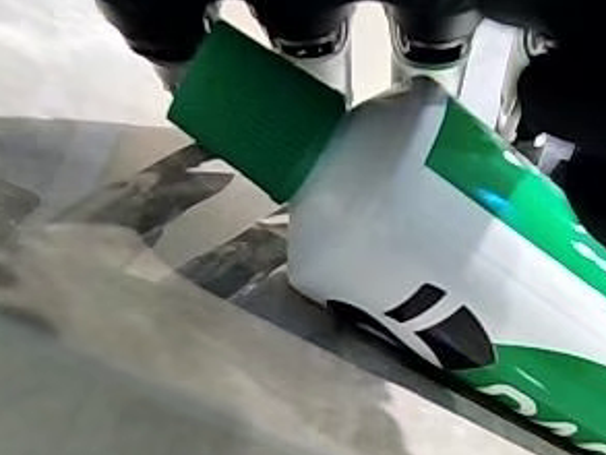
1. Ranking the surface at (125, 451) and the surface at (447, 296) by distance from the camera, which comes out farther?
the surface at (447, 296)
2. How far does the surface at (547, 211) lie from the point of view of this shot? No need to be exact. Spell it out.
fourteen centimetres
3. Work out which of the surface at (406, 5) and the surface at (516, 230) is closer to the camera.
the surface at (406, 5)
